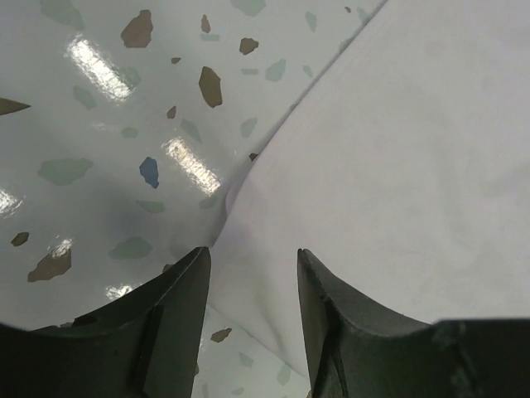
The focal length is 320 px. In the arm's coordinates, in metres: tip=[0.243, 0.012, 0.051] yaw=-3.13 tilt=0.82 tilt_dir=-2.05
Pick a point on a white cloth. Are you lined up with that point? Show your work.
White cloth: pixel (394, 174)
Where the gripper would land if it went straight down: (219, 233)
Gap right in the picture ≈ 0.143 m
Gap up in the picture ≈ 0.031 m
Picture right, in the arm's axes = (cos(yaw), sin(yaw)) = (cos(-3.13), sin(-3.13)) = (-1.000, -0.012)
Picture up, in the arm's axes = (-sin(yaw), cos(yaw)) = (0.012, -1.000)
Move = gap right · picture right + gap up · picture up = 0.143 · (-1.000, -0.012) + 0.031 · (0.012, -1.000) = (-0.143, -0.033) m
Target = tip + move = (0.243, 0.012) + (-0.143, -0.033) = (0.100, -0.021) m
Distance to move = √((-0.143)² + (-0.033)²) = 0.147 m
Lined up (within 0.02 m)? 0.147 ≥ 0.02, so no
